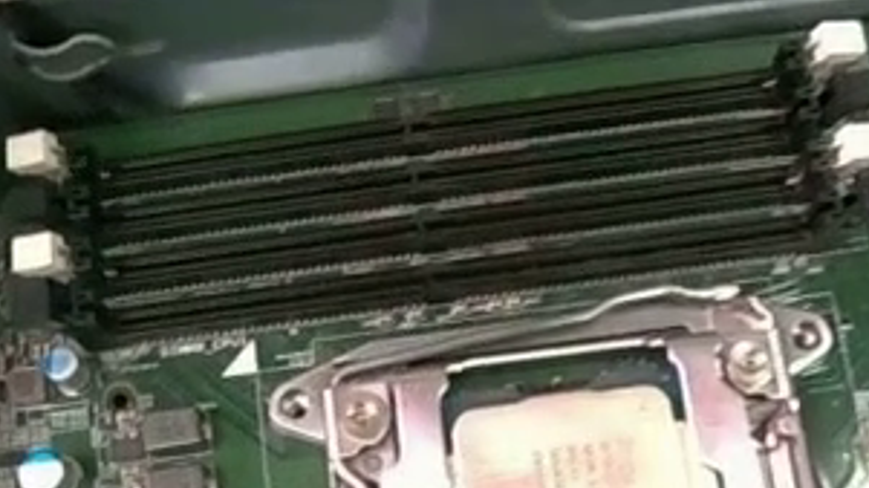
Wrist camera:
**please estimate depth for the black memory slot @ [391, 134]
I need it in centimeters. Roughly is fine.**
22 cm

